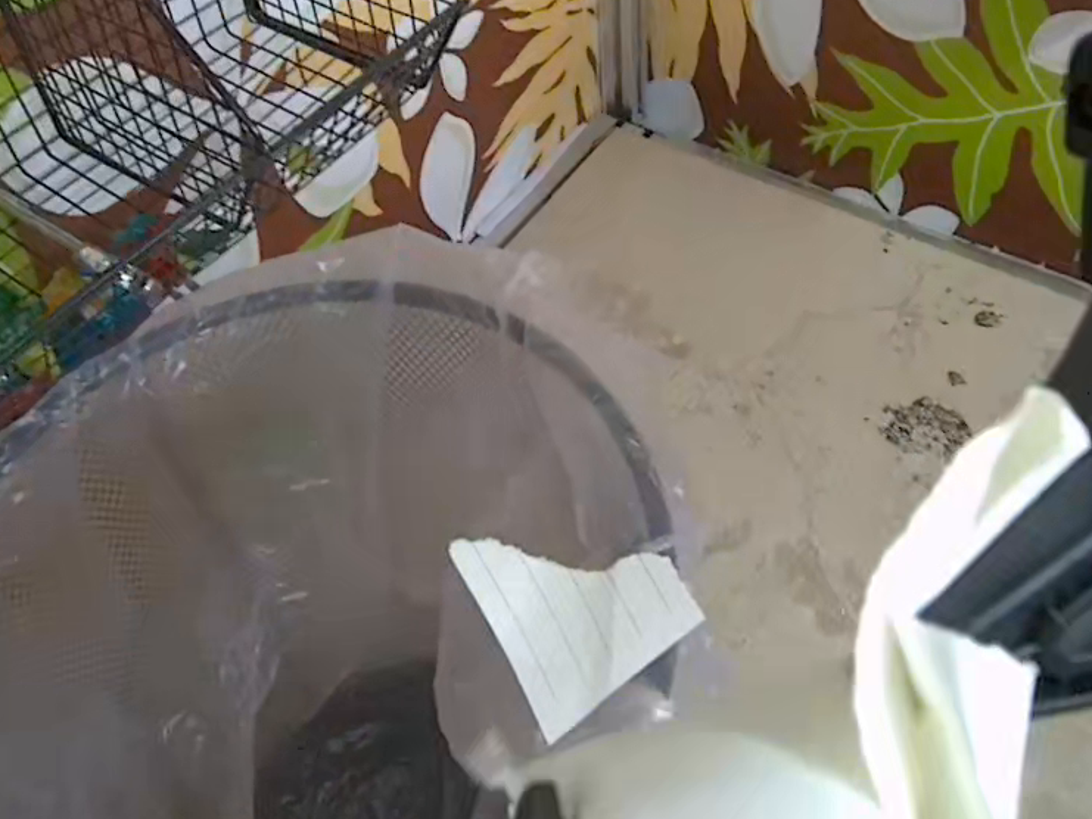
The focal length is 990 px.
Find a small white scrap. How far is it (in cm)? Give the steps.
Location: (579, 623)
Edges: (498, 645), (667, 558)
Apparent span = √((667 − 498)² + (645 − 558)²) = 190 px
Real span ≈ 5.3 cm
Distance from the camera = focal length × real span / apparent span = 990 × 5.3 / 190 = 27.6 cm
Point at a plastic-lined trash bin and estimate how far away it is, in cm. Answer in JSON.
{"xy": [148, 807], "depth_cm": 39.1}
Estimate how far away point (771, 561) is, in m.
0.581
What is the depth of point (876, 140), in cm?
80.5
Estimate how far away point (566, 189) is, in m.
0.814
